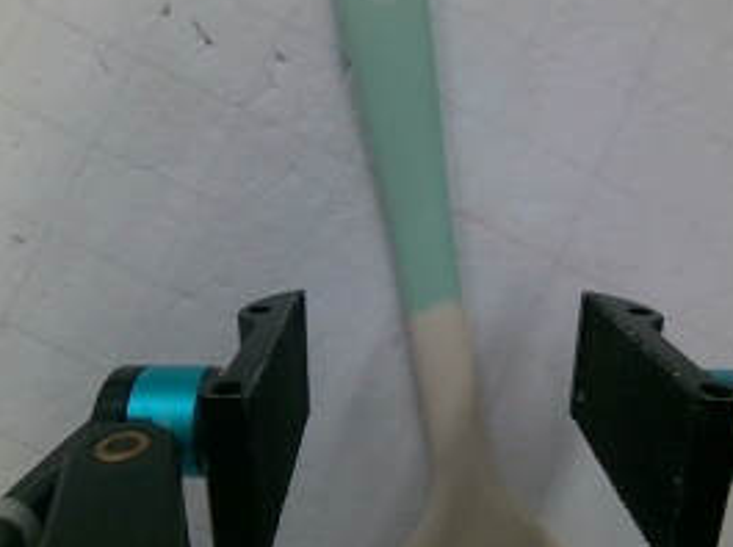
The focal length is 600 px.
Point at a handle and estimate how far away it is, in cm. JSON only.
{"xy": [383, 9], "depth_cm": 12.5}
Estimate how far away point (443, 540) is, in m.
0.121
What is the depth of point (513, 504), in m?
0.122
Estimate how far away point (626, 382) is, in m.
0.083
